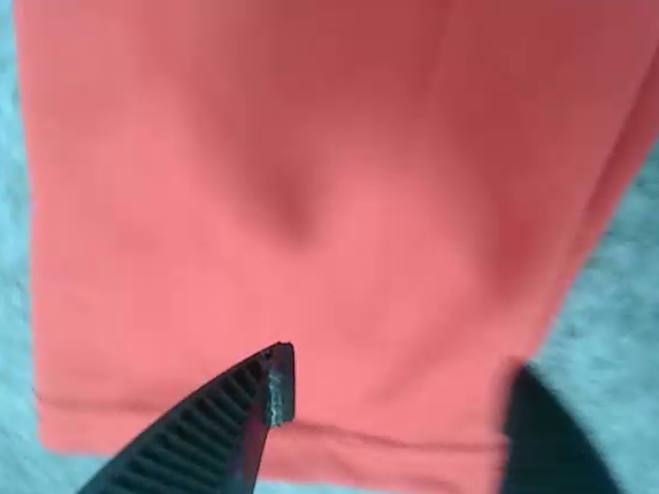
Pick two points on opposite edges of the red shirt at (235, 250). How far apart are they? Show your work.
Real span ≈ 17.3 cm
Edge pixels: (33, 250), (588, 250)
Span in the image = 588 - 33 = 555 px
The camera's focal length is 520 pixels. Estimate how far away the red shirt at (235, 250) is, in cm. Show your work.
Distance from the camera = focal length × real span / span in the image = 520 × 17.3 / 555 = 16.2 cm
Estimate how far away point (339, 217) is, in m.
0.156
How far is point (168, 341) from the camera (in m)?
0.178
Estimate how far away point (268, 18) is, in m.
0.136
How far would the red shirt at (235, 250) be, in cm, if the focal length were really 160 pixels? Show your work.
Distance from the camera = focal length × real span / span in the image = 160 × 17.3 / 555 = 5.0 cm
